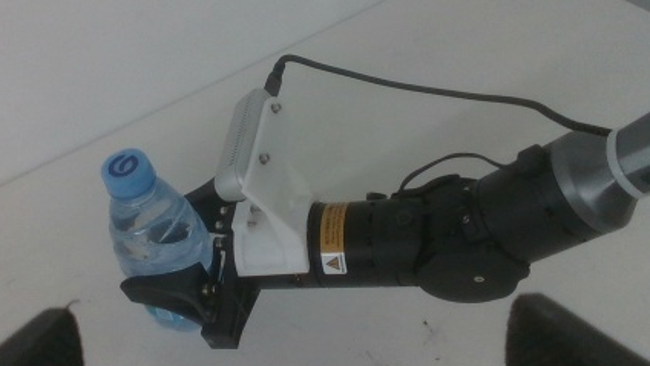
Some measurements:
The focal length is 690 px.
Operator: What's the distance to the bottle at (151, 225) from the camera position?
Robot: ~44.0 centimeters
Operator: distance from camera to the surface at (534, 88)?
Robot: ~71.4 centimeters
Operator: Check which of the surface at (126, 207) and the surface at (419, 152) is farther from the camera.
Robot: The surface at (419, 152)
